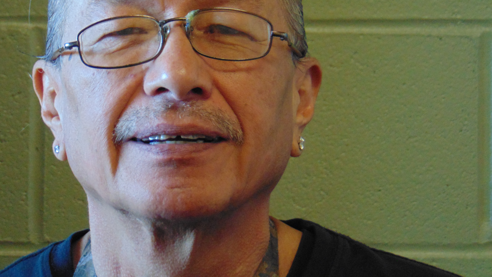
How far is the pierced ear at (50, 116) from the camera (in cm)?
144.0
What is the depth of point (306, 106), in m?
1.43
